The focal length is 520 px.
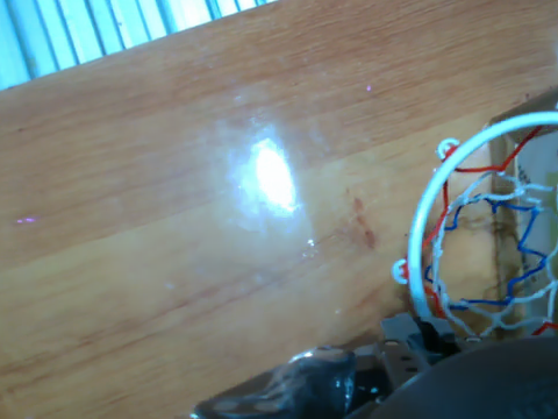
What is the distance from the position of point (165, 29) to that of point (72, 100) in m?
0.111

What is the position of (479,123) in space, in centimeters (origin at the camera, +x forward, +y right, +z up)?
(49.6, 19.4, 8.3)

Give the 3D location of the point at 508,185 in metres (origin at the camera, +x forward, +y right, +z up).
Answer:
(0.467, 0.210, 0.022)

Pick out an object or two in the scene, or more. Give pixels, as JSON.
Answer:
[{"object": "hoop", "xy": [548, 221]}]

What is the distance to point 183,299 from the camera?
505 millimetres

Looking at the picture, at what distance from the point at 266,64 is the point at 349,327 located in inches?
10.38

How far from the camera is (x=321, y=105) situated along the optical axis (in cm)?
50.6

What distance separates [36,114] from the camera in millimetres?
522

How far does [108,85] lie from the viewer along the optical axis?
1.704 ft

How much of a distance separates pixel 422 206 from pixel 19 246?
41.3cm

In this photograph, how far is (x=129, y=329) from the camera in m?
0.507

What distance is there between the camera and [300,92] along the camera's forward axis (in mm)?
508

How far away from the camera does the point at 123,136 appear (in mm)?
516

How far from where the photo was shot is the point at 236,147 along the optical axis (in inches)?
20.04

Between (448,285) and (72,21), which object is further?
(72,21)

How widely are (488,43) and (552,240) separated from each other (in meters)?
0.208
